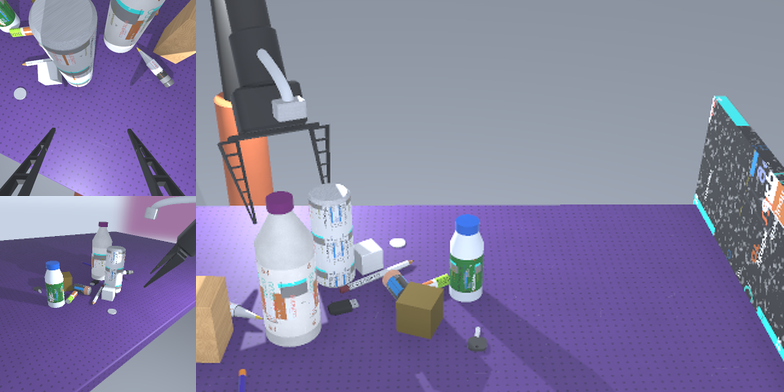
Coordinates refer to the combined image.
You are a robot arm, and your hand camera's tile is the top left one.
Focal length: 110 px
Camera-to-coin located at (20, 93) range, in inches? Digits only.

7.8

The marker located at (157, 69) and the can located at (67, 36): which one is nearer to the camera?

can

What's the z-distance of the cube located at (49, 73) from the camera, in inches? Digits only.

6.9

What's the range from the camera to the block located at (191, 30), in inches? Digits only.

6.4

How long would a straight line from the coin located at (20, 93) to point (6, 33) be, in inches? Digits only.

5.0

